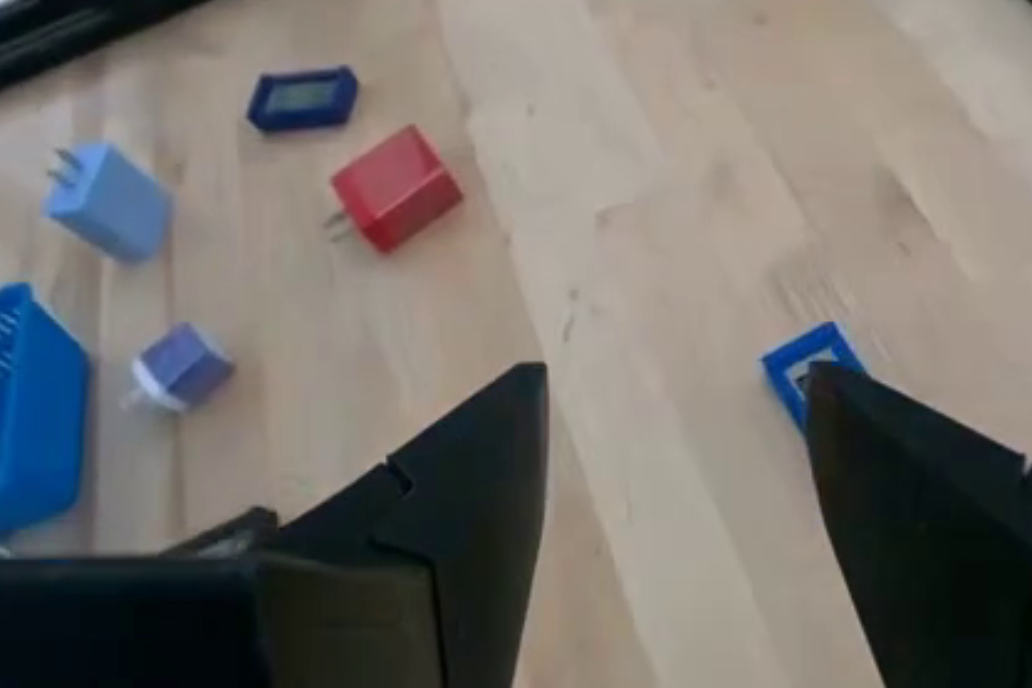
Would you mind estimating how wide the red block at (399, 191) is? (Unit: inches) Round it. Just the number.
2
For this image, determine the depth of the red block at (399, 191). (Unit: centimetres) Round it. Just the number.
42
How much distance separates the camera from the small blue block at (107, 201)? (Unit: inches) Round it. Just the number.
17
